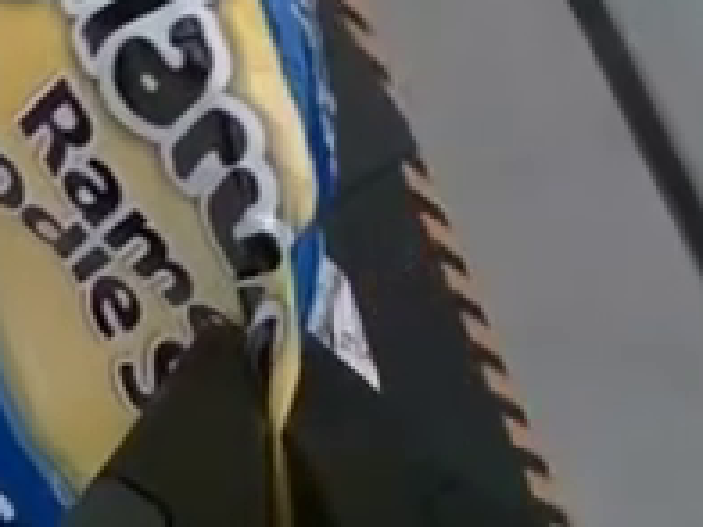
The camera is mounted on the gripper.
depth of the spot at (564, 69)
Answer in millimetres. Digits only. 1704
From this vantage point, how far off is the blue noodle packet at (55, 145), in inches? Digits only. 4.5
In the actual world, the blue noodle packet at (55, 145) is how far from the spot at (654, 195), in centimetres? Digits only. 168.5
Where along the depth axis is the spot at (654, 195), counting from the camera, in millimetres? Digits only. 1737
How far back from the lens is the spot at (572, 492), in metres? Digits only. 1.490
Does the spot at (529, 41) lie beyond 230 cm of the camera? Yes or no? no
